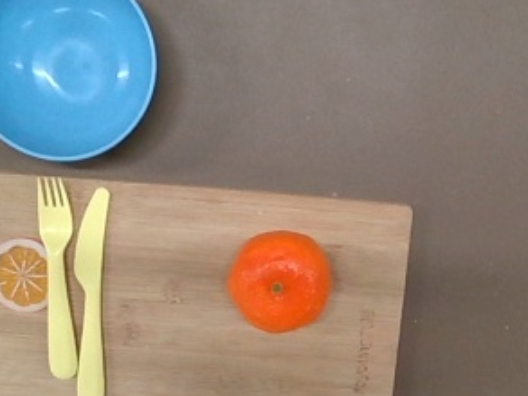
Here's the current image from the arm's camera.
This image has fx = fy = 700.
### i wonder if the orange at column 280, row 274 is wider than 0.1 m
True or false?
False

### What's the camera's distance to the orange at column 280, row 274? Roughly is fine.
0.48 m

